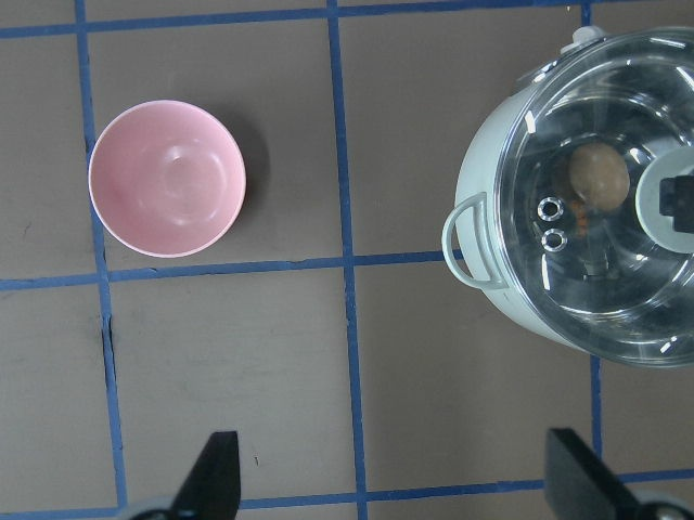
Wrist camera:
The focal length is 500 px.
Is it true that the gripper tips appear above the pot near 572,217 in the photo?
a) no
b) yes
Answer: a
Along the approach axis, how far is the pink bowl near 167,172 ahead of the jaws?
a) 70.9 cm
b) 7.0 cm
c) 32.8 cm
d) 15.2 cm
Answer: c
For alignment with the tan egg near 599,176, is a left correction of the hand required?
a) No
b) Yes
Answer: a
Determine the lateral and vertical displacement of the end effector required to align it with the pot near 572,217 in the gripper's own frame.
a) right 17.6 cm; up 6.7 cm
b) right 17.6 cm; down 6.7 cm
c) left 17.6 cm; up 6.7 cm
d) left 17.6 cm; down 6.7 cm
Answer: a
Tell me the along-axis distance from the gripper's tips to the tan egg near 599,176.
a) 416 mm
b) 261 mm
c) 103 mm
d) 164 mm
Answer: b
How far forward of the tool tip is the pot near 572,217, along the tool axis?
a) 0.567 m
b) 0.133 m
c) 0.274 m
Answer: c
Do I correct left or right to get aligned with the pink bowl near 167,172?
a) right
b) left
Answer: b
